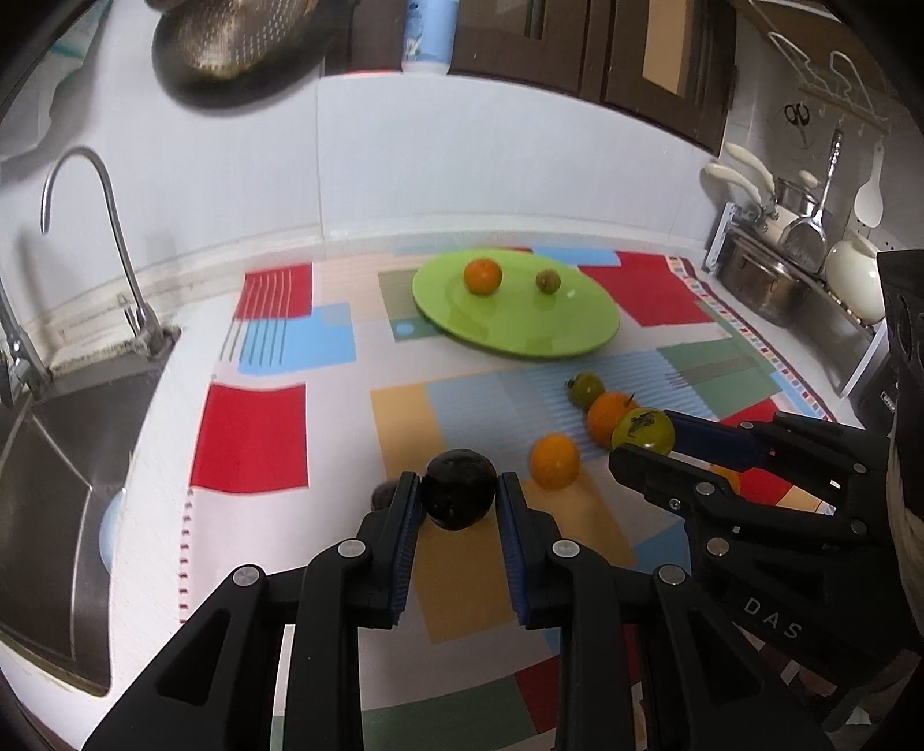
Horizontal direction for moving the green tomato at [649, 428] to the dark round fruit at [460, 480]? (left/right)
left
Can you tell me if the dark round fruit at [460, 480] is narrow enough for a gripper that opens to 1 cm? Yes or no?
no
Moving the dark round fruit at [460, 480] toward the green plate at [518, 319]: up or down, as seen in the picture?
up
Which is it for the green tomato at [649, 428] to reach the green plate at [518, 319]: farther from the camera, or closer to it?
farther
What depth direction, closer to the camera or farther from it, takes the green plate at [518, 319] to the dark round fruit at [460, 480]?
closer
